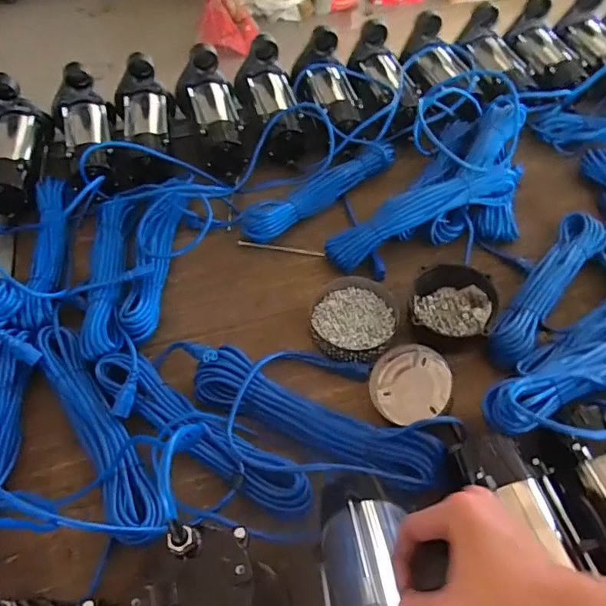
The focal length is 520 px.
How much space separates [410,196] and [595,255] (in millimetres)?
321

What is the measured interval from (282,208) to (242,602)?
0.676m

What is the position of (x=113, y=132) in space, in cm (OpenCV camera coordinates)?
(-39.3, -35.5, 107.4)

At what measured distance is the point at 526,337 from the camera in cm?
75.8

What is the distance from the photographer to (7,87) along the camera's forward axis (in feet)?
3.318

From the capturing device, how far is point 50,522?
1.726 ft

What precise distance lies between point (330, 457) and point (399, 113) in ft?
2.335

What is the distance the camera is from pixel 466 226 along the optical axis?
890mm

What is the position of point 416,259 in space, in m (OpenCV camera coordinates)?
(0.196, -0.075, 0.890)

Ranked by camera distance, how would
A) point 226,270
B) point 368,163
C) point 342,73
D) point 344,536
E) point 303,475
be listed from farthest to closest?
point 342,73 → point 368,163 → point 226,270 → point 303,475 → point 344,536

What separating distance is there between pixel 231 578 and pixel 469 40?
1.232 metres

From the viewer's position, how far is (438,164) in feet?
3.376

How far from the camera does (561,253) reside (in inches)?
33.51

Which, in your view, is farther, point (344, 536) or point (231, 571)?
point (344, 536)

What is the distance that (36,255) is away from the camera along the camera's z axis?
877 mm

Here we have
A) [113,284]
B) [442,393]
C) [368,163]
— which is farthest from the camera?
[368,163]

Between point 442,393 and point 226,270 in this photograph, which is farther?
point 226,270

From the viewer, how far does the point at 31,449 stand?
719mm

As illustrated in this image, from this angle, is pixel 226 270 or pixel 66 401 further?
pixel 226 270

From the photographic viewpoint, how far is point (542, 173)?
102.6 centimetres

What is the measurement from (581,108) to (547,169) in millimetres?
297

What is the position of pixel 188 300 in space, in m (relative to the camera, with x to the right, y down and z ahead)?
(-0.192, -0.004, 0.865)

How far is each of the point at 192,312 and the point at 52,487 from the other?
1.045ft
